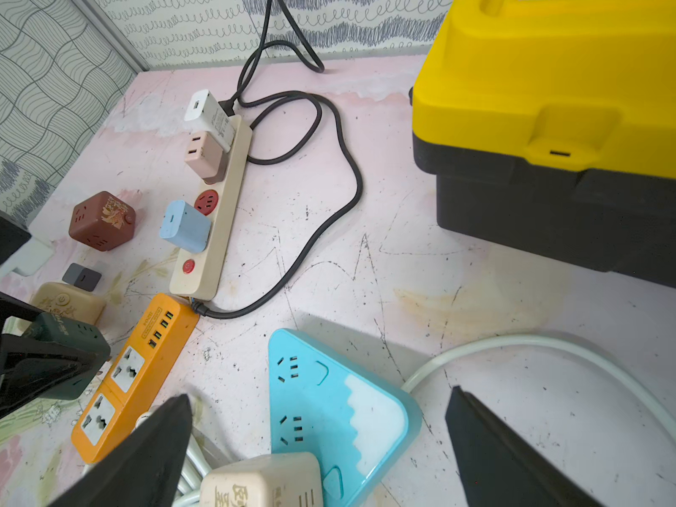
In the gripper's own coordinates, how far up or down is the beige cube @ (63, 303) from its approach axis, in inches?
Go 4.8 inches down.

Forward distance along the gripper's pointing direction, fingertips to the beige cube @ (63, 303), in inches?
8.5 inches forward.

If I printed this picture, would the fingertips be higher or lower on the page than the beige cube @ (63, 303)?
In the picture, the fingertips appear lower than the beige cube @ (63, 303).

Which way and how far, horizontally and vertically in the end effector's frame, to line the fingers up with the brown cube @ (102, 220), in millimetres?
Move the gripper 298 millimetres left and 55 millimetres down.

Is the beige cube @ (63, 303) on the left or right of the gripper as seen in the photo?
Left!

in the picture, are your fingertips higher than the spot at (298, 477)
Yes.

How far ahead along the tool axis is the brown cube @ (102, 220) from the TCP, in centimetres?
Close to 30.2 centimetres.

